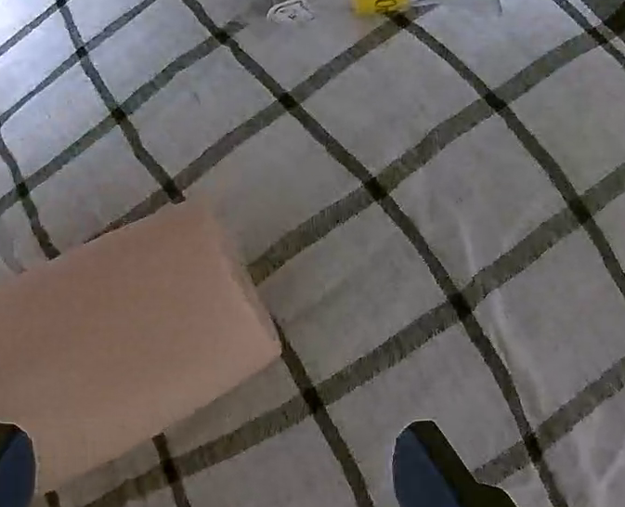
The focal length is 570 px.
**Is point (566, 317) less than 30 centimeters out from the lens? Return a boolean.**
True

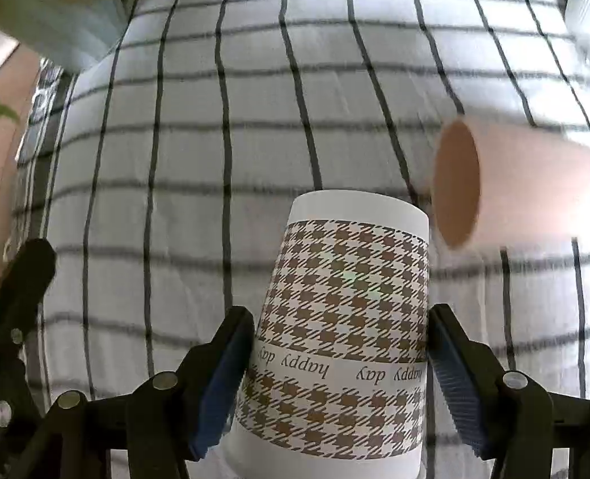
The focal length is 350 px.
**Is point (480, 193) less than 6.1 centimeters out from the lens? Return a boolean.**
False

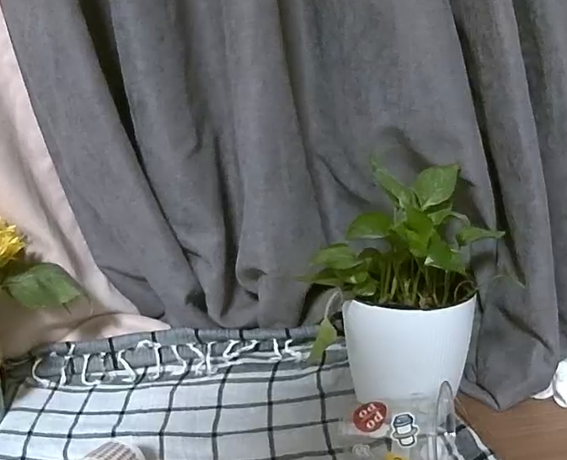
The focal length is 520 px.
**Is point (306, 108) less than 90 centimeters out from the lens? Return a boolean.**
True

